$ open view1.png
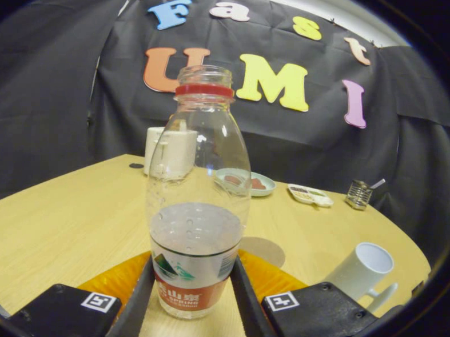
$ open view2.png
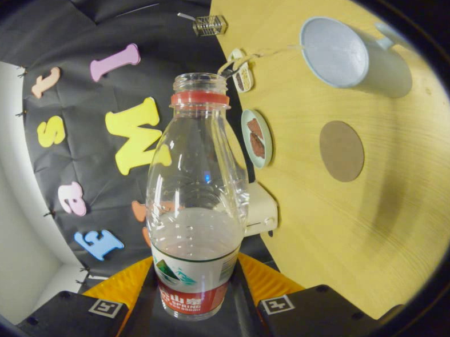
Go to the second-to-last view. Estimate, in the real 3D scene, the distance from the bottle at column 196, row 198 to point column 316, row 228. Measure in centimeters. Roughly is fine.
39 centimeters

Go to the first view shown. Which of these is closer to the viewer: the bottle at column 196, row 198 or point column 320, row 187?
The bottle at column 196, row 198

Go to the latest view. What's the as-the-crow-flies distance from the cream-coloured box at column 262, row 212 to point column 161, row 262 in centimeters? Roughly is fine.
47 centimeters

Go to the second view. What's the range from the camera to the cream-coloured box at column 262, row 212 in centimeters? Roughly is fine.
53 centimeters

